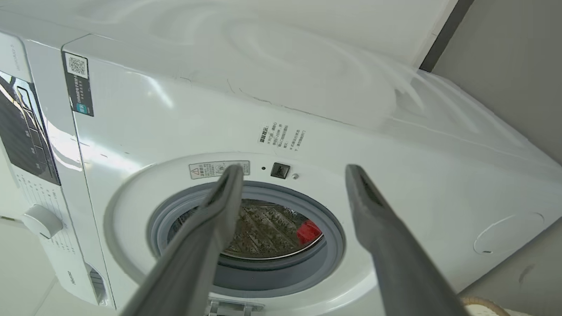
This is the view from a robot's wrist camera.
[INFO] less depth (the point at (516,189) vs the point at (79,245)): The point at (516,189).
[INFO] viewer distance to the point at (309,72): 16 in.
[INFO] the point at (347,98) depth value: 14 in.
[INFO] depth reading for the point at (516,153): 15 in.
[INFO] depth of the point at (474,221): 15 in.
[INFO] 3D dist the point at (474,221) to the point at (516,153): 5 in.
